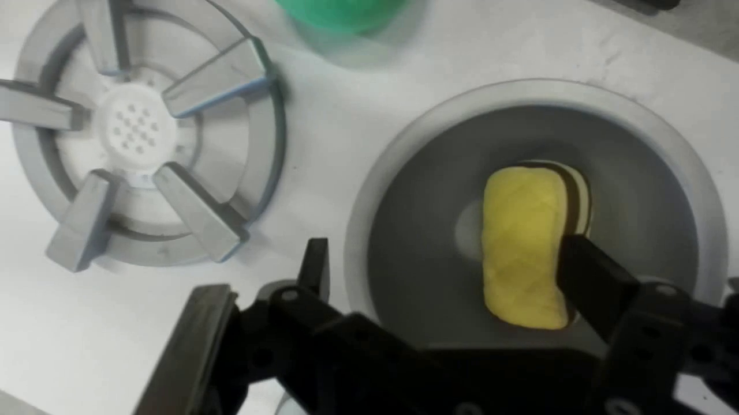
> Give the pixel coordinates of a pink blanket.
Pink blanket not found.
> Report the depth value at pixel (x=89, y=105). Give it in centimeters.
20.4
> Please report the distance between the lens and pixel (x=241, y=44). Give it in centimeters.
17.7
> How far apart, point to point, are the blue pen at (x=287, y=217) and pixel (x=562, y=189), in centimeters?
Not in view.
> What is the direct line distance between the round grey basin at (x=357, y=242) and pixel (x=353, y=256), in centimeters?
0.7
